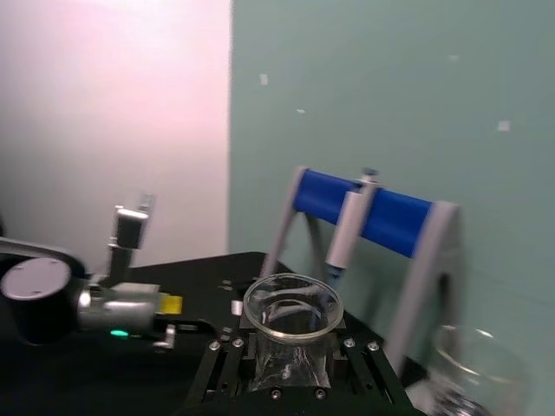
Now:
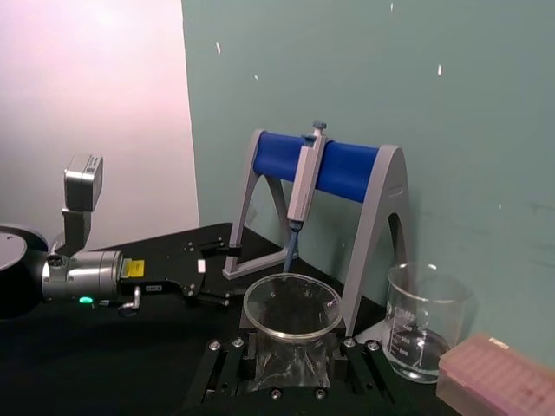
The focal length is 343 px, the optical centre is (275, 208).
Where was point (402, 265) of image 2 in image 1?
[449, 327]
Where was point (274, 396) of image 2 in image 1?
on the gripper
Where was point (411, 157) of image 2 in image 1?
[464, 211]
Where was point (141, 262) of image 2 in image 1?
[179, 298]
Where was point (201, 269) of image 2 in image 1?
[237, 312]
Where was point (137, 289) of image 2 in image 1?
[171, 326]
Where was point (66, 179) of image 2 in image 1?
[118, 215]
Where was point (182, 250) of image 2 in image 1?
[218, 289]
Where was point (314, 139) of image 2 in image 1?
[362, 185]
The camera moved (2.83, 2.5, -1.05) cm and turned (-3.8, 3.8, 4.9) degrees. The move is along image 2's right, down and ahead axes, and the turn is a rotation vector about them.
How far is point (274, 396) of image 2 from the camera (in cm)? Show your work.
Same point in image 1: it moves with the camera, so can't triangulate
Depth ≈ 11.2 cm
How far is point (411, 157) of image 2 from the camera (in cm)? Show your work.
Same point in image 1: (464, 211)
Lens distortion: small
Without the rotation = (464, 211) rotated by (3.8, -3.8, -4.9) degrees = (435, 174)
Disparity in x = 435 - 411 = 24 px
Pixels from centre = 435 - 275 = 160 px
Depth = (focal length × move right - pixels from centre × move ahead) / disparity = (343 × 2.83 - 160 × (-1.05)) / 24 = (970.69 - (-168)) / 24 = 1138.69 / 24 = 47.4 cm
